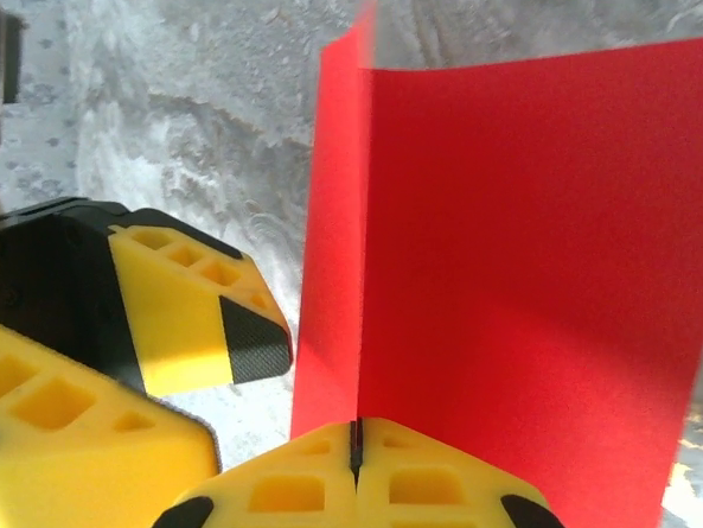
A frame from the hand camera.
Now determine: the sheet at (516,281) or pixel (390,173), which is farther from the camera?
Probably pixel (390,173).
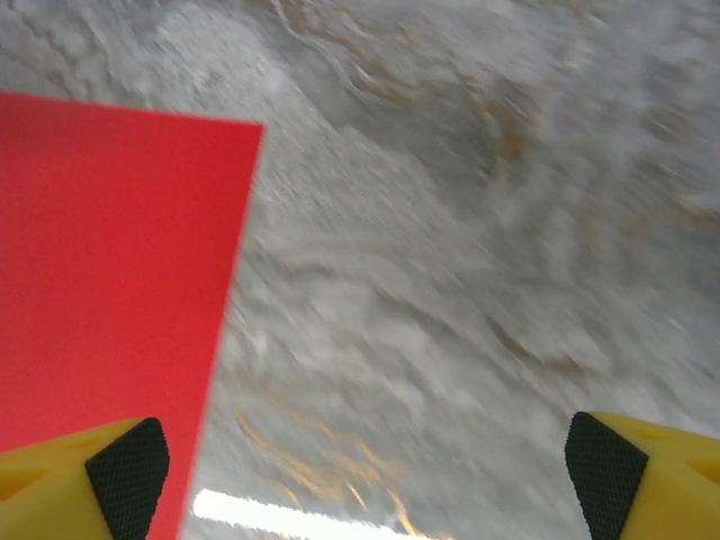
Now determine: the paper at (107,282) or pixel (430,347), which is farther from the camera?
Probably the paper at (107,282).
